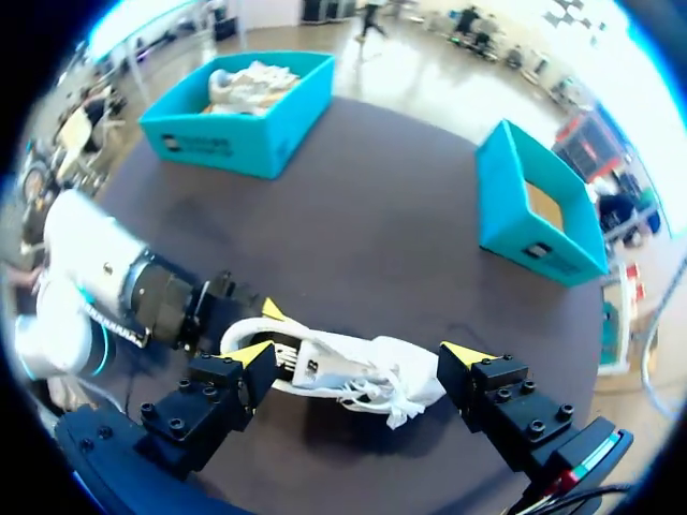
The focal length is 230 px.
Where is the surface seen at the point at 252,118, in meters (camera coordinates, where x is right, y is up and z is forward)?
(-0.148, 0.203, 0.243)

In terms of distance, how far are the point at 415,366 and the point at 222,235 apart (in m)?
0.351

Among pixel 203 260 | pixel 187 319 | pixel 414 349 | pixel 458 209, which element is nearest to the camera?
pixel 187 319

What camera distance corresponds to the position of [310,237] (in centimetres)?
35.0

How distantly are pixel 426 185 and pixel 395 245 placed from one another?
0.158 m

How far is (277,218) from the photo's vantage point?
1.156ft

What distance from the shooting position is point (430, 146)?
465 millimetres

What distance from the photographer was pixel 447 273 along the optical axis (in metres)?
0.366

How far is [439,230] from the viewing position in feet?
1.283

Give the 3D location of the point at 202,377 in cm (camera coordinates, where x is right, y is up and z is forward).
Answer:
(-6.1, -4.4, 6.4)

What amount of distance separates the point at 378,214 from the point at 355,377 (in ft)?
0.868

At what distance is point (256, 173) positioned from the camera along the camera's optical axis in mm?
363

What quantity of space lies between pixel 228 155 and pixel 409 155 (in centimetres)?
36.7

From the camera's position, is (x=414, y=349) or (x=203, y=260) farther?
(x=203, y=260)

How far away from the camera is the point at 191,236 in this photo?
0.318 meters

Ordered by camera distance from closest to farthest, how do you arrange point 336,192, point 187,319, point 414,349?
1. point 187,319
2. point 414,349
3. point 336,192

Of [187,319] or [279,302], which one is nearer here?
[187,319]

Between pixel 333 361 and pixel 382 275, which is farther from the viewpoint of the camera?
pixel 382 275

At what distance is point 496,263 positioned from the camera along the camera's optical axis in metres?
0.391

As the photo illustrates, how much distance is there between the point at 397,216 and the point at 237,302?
0.946ft

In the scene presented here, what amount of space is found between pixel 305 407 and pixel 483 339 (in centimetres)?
31.2

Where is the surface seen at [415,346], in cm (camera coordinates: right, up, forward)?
(8.4, -12.1, 31.1)

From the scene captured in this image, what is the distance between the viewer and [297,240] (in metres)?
0.345
